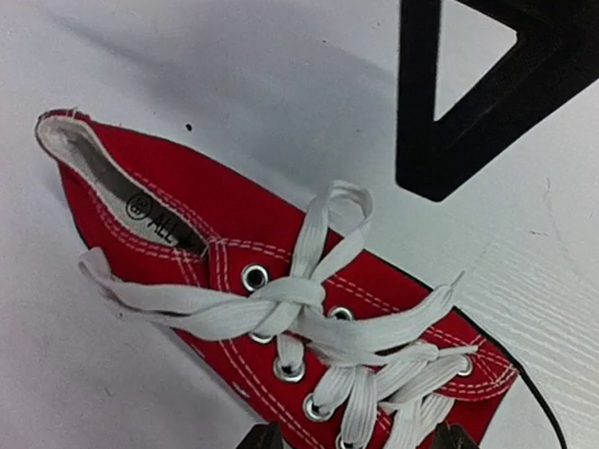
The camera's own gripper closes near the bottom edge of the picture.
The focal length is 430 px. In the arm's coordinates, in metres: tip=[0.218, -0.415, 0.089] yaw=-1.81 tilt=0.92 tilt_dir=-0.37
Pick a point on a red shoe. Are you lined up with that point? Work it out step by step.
Red shoe: at (354, 356)
Spot straight below the gripper: (347, 436)
Error right in the image ≈ 0.003 m
Error up in the image ≈ 0.026 m
Image right, in the arm's axes = (cos(yaw), sin(yaw)) = (cos(-1.81), sin(-1.81)) = (-0.237, -0.972)
Image up, in the arm's axes = (-sin(yaw), cos(yaw)) = (0.972, -0.237)
Move = error right · image right + error up · image up = 0.003 · (-0.237, -0.972) + 0.026 · (0.972, -0.237) = (0.025, -0.009) m
Goal = tip + move = (0.218, -0.415) + (0.025, -0.009) = (0.243, -0.424) m
Length of the move = √(0.025² + (-0.009)²) = 0.027 m
Lined up (within 0.02 m)? 0.027 ≥ 0.02, so no
